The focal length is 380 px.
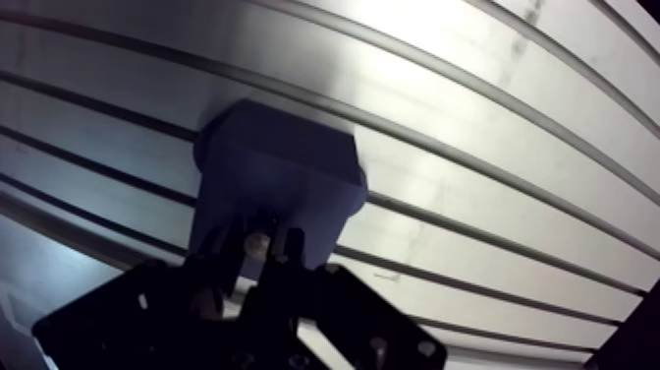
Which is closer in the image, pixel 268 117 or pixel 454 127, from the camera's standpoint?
pixel 268 117

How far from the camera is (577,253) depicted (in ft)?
0.929

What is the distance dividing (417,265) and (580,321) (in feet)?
0.759

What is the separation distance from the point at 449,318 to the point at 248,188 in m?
0.236

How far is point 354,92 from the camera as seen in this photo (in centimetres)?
22.4

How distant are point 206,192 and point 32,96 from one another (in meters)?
0.192

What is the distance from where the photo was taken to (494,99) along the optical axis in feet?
0.748

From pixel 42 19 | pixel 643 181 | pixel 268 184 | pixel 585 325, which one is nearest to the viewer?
pixel 268 184

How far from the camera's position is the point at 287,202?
0.580 feet

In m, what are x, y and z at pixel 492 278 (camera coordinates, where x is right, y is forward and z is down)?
(0.143, 0.295, 0.072)

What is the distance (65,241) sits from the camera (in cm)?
27.4

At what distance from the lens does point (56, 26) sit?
0.655ft

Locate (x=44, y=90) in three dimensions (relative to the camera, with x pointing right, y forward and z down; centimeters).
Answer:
(-21.7, 22.2, -8.1)

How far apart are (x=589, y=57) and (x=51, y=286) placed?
51.0 centimetres

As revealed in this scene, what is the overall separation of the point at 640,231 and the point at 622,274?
5.3 centimetres

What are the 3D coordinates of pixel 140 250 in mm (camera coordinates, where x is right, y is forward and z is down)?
(-156, 288, 46)

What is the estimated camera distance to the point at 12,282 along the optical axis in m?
0.301

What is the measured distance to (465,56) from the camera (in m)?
0.211

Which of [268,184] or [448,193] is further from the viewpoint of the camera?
[448,193]

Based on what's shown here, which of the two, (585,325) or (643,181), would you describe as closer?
(643,181)

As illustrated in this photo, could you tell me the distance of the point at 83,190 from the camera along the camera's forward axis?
259 millimetres

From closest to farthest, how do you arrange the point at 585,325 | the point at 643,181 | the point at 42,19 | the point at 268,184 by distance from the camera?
1. the point at 268,184
2. the point at 42,19
3. the point at 643,181
4. the point at 585,325

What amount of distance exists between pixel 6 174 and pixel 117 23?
190 mm
